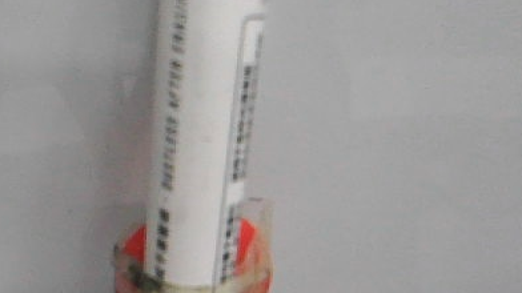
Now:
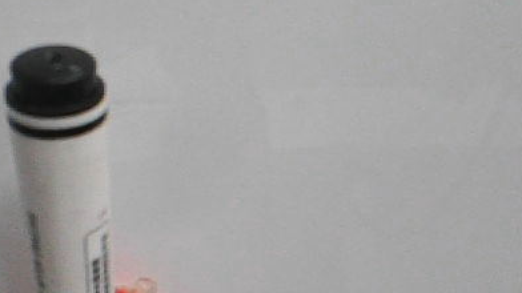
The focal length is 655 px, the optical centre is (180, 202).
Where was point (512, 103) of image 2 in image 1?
out of view
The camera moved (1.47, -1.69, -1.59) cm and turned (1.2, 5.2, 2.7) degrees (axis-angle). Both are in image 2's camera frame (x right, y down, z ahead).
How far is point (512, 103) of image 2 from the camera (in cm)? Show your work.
In image 1: out of view, so can't triangulate
Depth by eye ~ 13.8 cm
